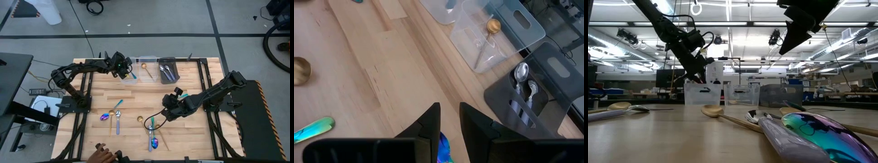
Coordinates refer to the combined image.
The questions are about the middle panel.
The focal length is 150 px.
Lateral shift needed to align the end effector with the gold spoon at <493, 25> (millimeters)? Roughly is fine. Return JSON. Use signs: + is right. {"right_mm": 137}
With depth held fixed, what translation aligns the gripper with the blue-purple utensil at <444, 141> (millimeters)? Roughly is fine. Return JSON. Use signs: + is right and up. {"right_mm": -1, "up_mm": -105}
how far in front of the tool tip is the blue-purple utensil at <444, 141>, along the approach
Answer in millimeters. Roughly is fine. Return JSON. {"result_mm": 80}
